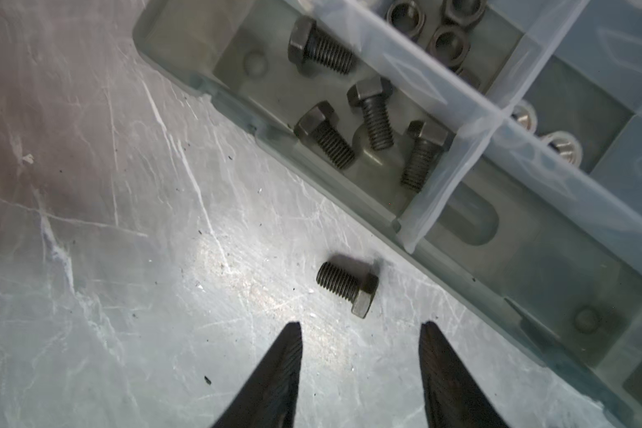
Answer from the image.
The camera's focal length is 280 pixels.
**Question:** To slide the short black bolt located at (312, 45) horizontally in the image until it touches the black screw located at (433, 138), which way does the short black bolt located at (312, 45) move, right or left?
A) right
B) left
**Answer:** A)

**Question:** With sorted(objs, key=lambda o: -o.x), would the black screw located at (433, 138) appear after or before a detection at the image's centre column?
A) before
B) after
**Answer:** A)

